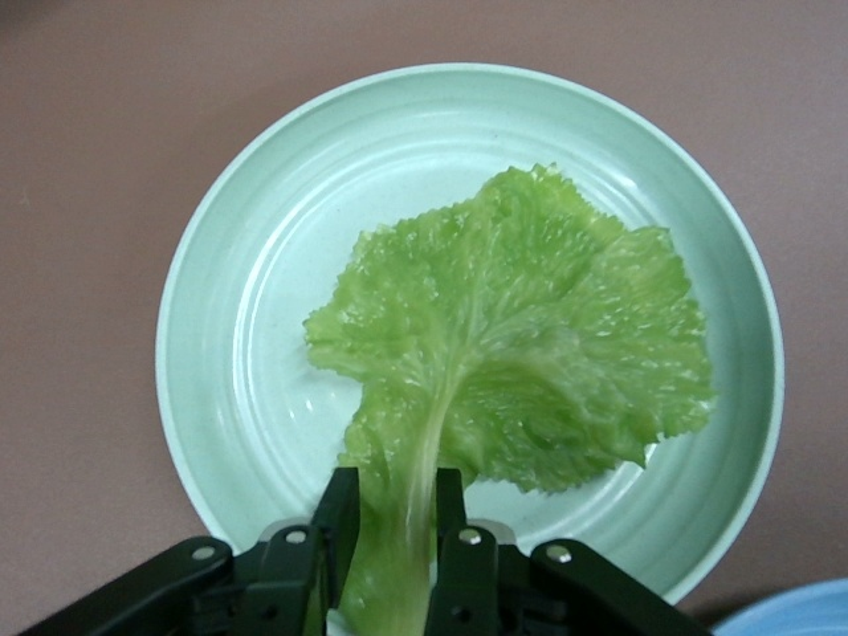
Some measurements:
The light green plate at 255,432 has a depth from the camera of 16.3 cm.
